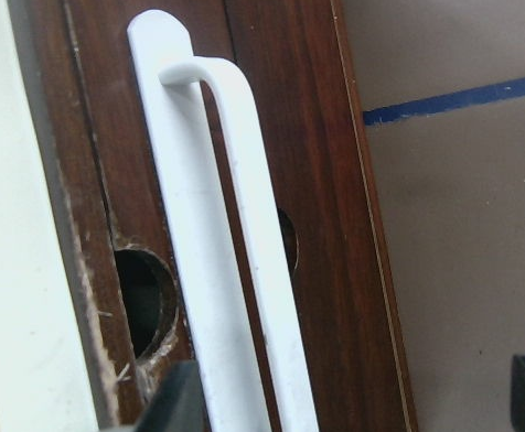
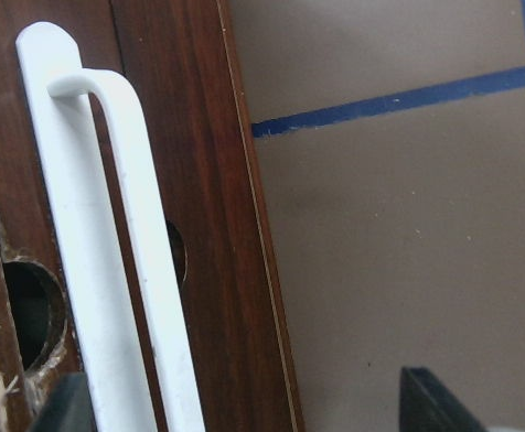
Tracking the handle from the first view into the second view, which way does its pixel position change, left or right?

left

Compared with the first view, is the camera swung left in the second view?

no

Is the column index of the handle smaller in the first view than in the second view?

no

